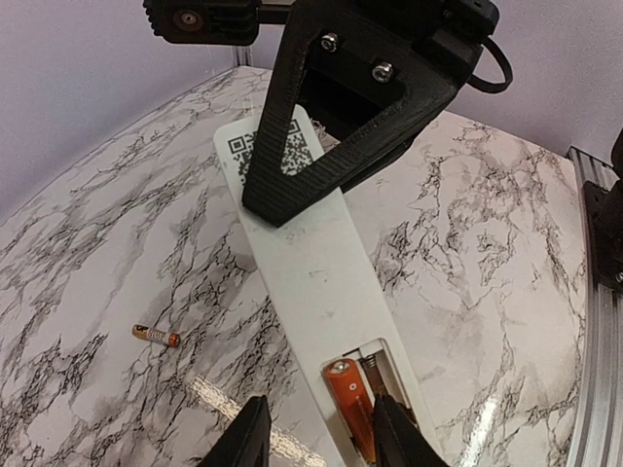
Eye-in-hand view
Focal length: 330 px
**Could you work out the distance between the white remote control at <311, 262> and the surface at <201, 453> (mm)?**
179 mm

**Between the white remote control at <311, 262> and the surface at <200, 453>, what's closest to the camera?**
the white remote control at <311, 262>

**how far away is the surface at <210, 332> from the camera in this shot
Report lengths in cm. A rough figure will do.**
25 cm

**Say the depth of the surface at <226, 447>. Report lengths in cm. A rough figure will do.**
6 cm

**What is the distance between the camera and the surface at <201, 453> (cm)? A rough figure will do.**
18 cm

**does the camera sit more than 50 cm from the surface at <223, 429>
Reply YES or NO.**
NO

